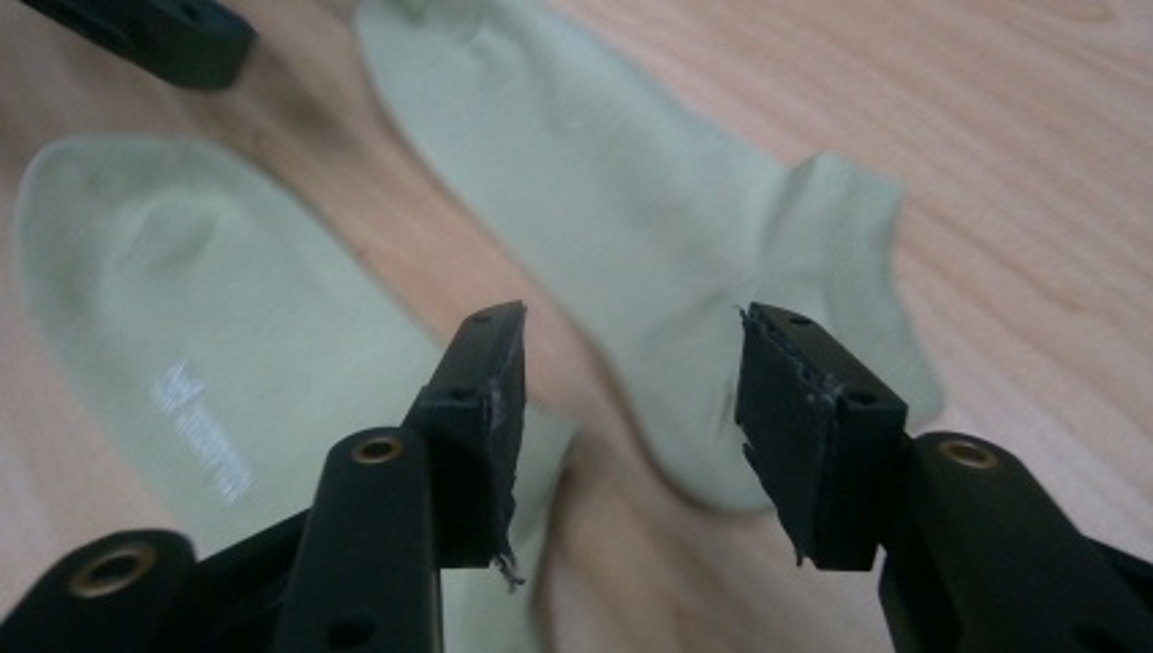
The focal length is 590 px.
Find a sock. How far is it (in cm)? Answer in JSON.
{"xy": [237, 349], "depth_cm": 16.4}
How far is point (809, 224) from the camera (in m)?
0.17
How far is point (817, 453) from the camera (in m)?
0.07
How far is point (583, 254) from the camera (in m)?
0.17
